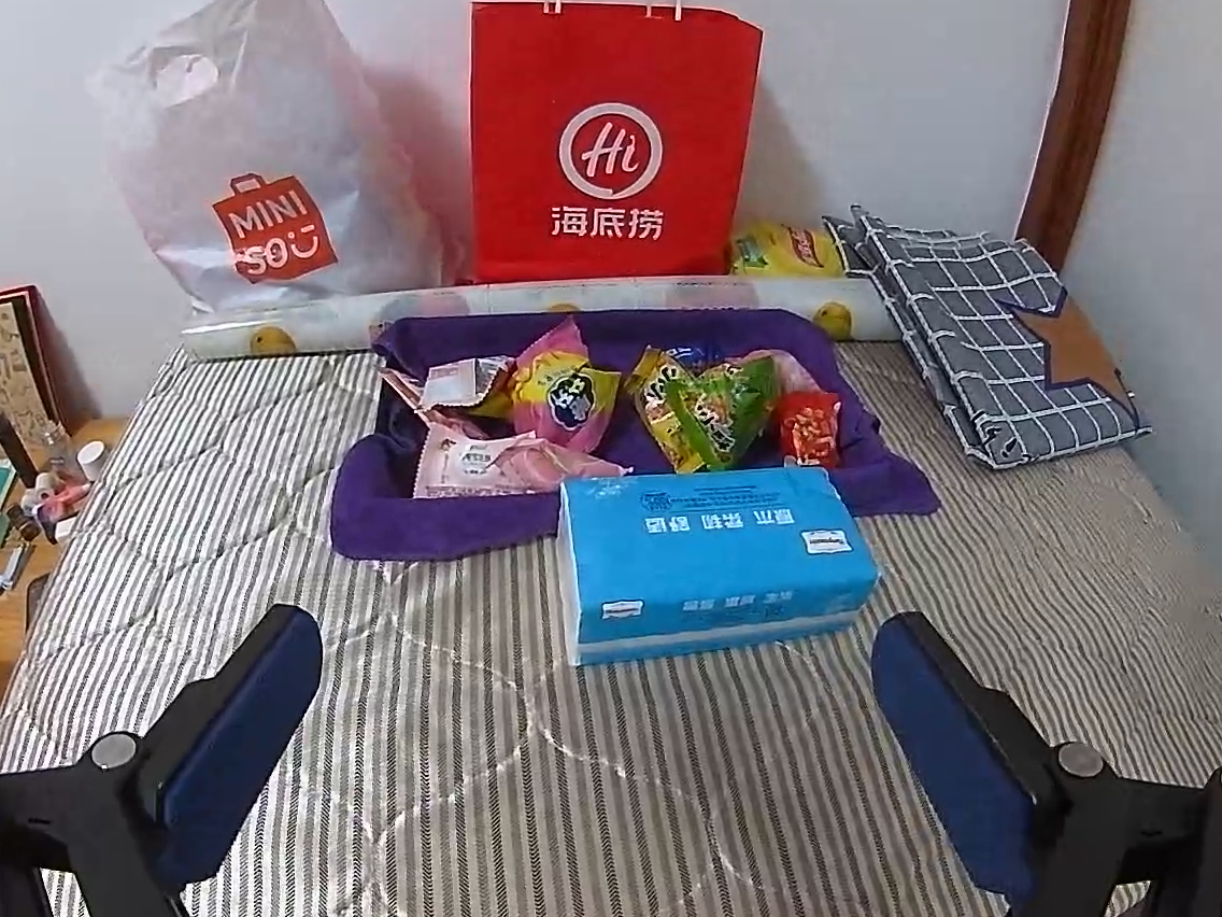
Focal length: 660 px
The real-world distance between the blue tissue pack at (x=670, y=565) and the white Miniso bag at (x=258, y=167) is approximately 0.414m.
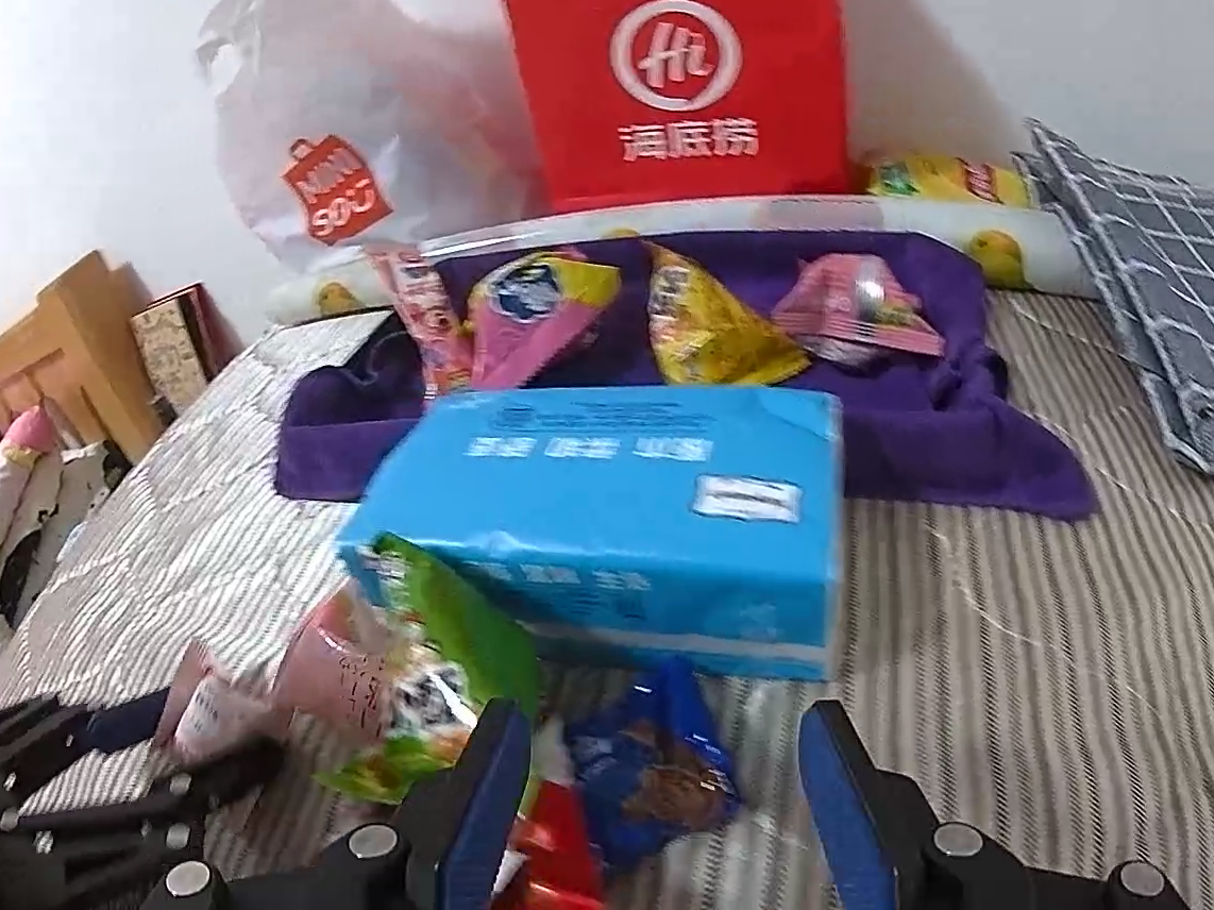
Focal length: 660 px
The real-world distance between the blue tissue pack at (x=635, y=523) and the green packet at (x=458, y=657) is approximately 0.059m.
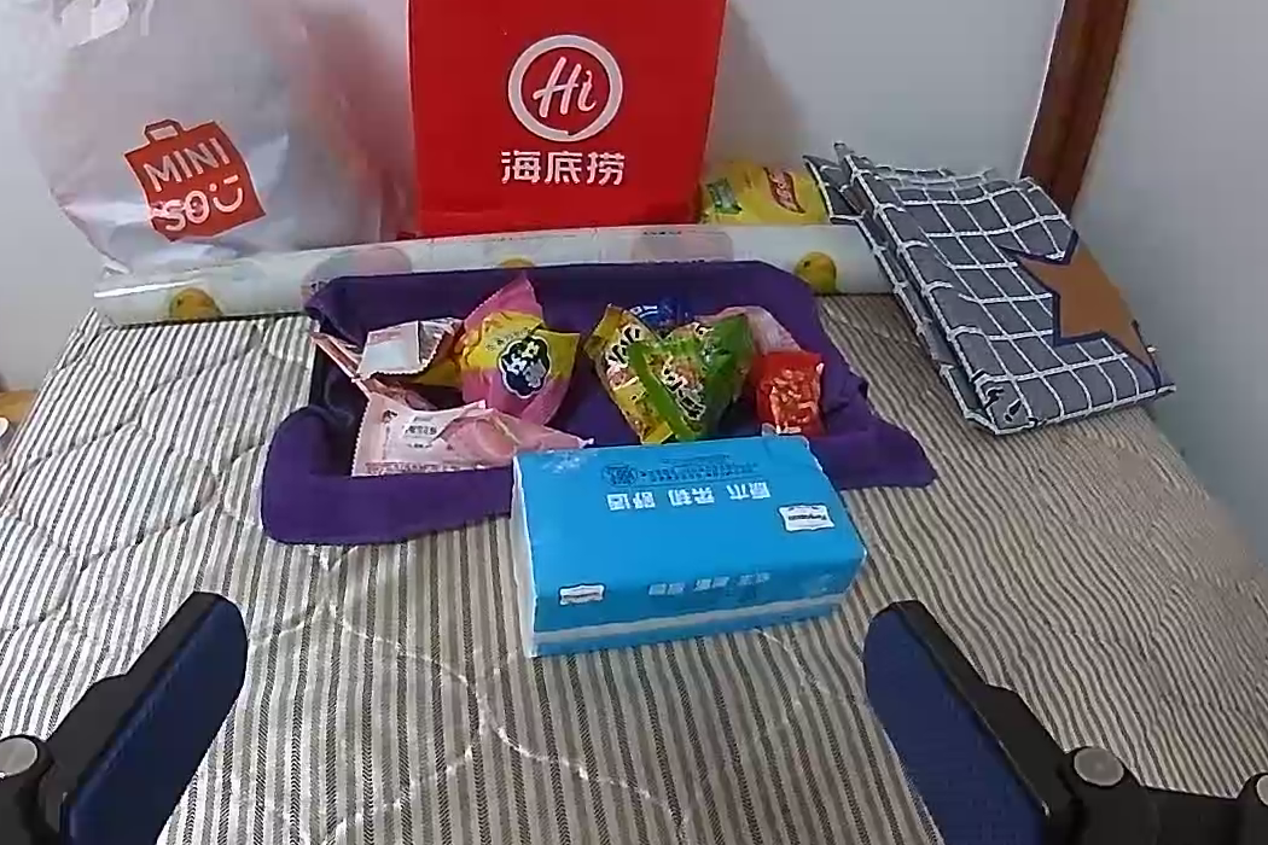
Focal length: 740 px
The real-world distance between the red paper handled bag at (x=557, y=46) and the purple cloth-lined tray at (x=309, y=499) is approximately 0.356m.
